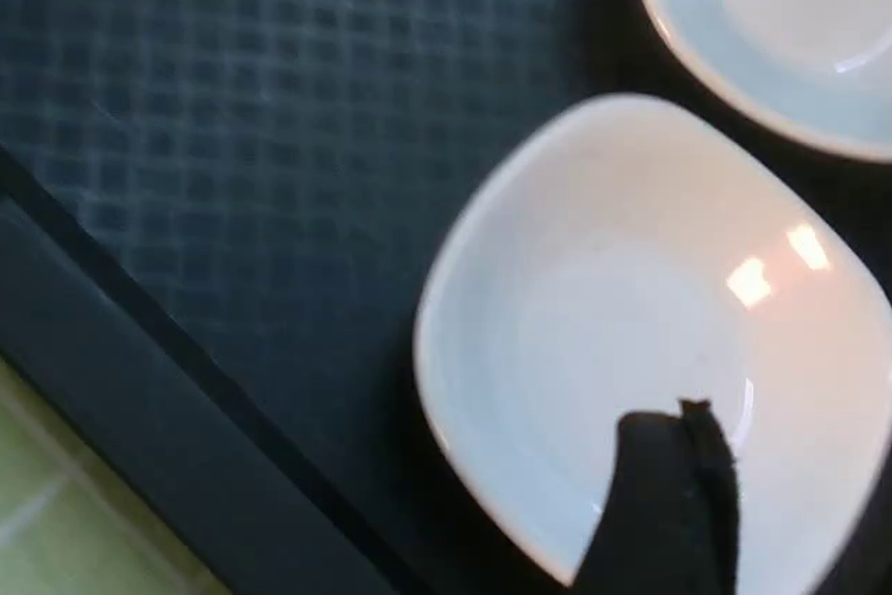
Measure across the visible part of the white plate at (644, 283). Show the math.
True span ≈ 12.8 cm
Edges: (458, 221), (856, 520)
Span in the image = √((856 − 458)² + (520 − 221)²) = 498 px
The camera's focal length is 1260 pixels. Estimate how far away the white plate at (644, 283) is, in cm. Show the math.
Distance from the camera = focal length × true span ÷ span in the image = 1260 × 12.8 ÷ 498 = 32.4 cm
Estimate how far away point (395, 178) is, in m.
0.35
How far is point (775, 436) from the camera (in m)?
0.34
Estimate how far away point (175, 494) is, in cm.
27.6
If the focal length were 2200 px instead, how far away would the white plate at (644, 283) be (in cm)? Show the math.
Distance from the camera = focal length × true span ÷ span in the image = 2200 × 12.8 ÷ 498 = 56.5 cm
